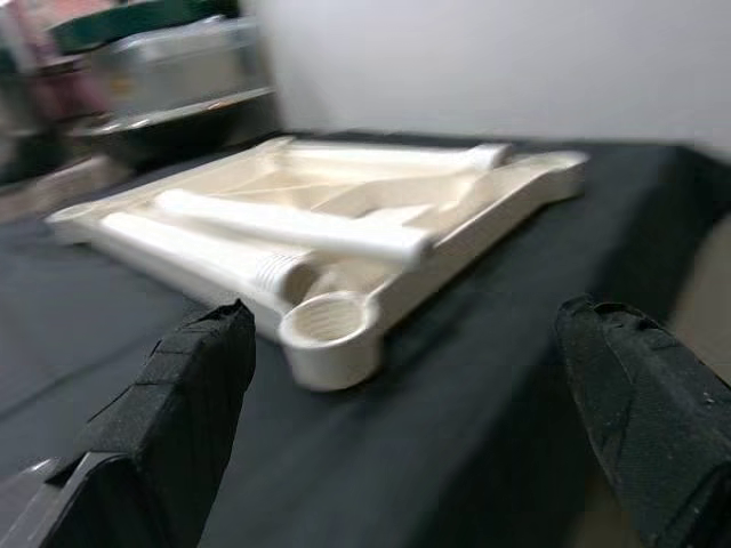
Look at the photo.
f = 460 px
how far away is point 219,396 from the camera in this shot
8.3 centimetres
how far away is point 290,169 from the camera in this shot
70.5 centimetres
how far away is point 482,473 from the camera in this shot
21.3 centimetres
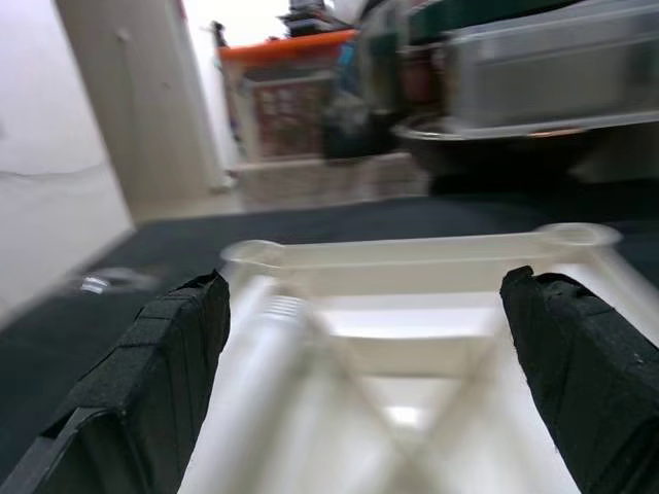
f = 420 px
how far away is point 336,38 from the camera in this shot
93.3 centimetres
how far away is point 577,341 from the camera in this shot
7.4 centimetres
how far away is point 456,29 from the camera in this shot
60.7 centimetres
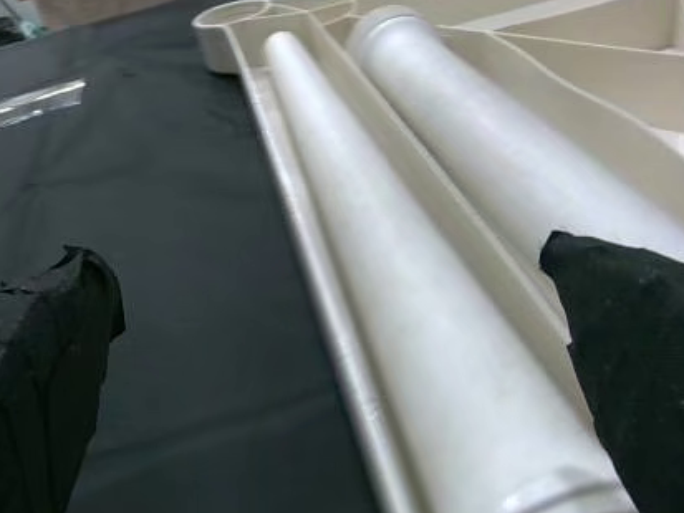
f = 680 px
how far away is point 22,498 from the camera in this shot
7.2 centimetres
how far away is point 603,124 from the camera in this shot
24.9 centimetres
how far away is point 375,19 from the camera in this shot
34.7 centimetres
